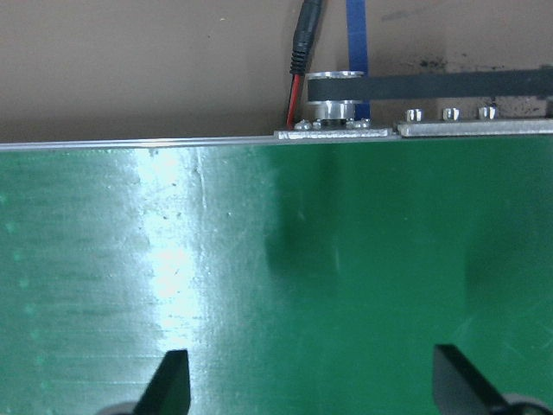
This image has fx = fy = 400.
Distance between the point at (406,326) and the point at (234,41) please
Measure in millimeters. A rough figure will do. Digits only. 173
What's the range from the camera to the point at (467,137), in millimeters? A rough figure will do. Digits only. 157
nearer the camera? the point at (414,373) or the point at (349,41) point at (414,373)
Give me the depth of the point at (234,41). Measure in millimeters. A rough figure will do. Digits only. 224
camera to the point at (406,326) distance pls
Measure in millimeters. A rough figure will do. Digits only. 179
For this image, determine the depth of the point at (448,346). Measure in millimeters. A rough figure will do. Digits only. 140
